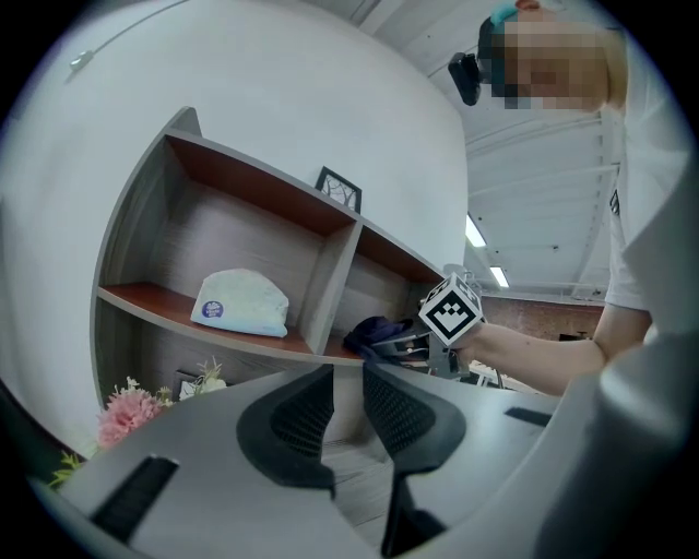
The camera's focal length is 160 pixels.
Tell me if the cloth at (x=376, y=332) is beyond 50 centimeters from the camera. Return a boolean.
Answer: false
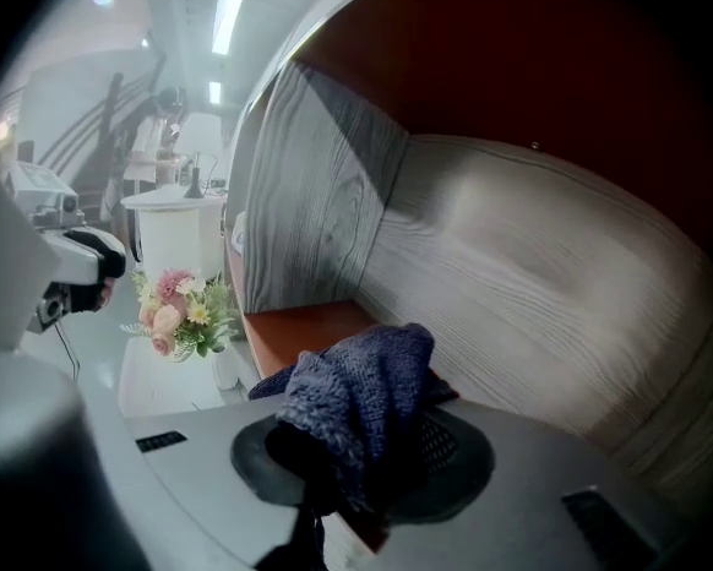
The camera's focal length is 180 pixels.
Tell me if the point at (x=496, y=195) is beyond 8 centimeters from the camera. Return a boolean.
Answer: true
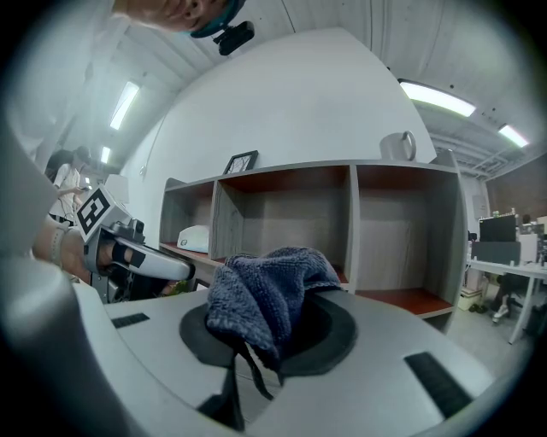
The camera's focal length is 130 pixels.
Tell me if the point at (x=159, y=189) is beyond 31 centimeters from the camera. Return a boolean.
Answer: true
